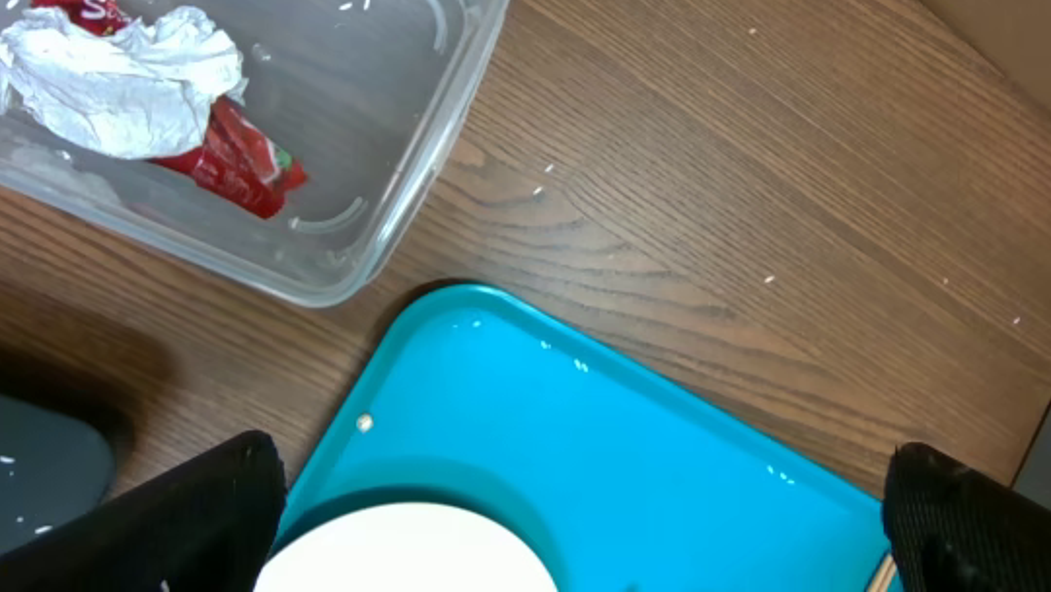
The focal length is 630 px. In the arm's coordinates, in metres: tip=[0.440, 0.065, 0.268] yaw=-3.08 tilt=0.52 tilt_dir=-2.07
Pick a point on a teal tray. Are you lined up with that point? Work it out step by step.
Teal tray: at (530, 433)
Where the gripper would land: (444, 294)
Error right in the image ≈ 0.049 m
Error up in the image ≈ -0.083 m
Image right, in the arm's axes = (cos(yaw), sin(yaw)) = (cos(-3.08), sin(-3.08)) = (-0.998, -0.062)
Image up, in the arm's axes = (-sin(yaw), cos(yaw)) = (0.062, -0.998)
Move = error right × image right + error up × image up = 0.049 × (-0.998, -0.062) + (-0.083) × (0.062, -0.998) = (-0.054, 0.080) m
Target = tip + move = (0.440, 0.065) + (-0.054, 0.080) = (0.386, 0.145) m
Length of the move = √((-0.054)² + 0.080²) = 0.097 m
Lined up (within 0.02 m)? 0.097 ≥ 0.02, so no
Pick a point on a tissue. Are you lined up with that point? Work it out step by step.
Tissue: at (123, 88)
Where the gripper would land: (444, 294)
Error right in the image ≈ -0.137 m
Error up in the image ≈ 0.095 m
Image right, in the arm's axes = (cos(yaw), sin(yaw)) = (cos(-3.08), sin(-3.08)) = (-0.998, -0.062)
Image up, in the arm's axes = (-sin(yaw), cos(yaw)) = (0.062, -0.998)
Move = error right × image right + error up × image up = -0.137 × (-0.998, -0.062) + 0.095 × (0.062, -0.998) = (0.143, -0.086) m
Target = tip + move = (0.440, 0.065) + (0.143, -0.086) = (0.583, -0.021) m
Length of the move = √(0.143² + (-0.086)²) = 0.167 m
Lined up (within 0.02 m)? 0.167 ≥ 0.02, so no
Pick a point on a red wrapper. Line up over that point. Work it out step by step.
Red wrapper: at (240, 166)
Where the gripper would land: (444, 294)
Error right in the image ≈ -0.097 m
Error up in the image ≈ 0.065 m
Image right, in the arm's axes = (cos(yaw), sin(yaw)) = (cos(-3.08), sin(-3.08)) = (-0.998, -0.062)
Image up, in the arm's axes = (-sin(yaw), cos(yaw)) = (0.062, -0.998)
Move = error right × image right + error up × image up = -0.097 × (-0.998, -0.062) + 0.065 × (0.062, -0.998) = (0.101, -0.059) m
Target = tip + move = (0.440, 0.065) + (0.101, -0.059) = (0.541, 0.006) m
Length of the move = √(0.101² + (-0.059)²) = 0.117 m
Lined up already (within 0.02 m)? 0.117 ≥ 0.02, so no
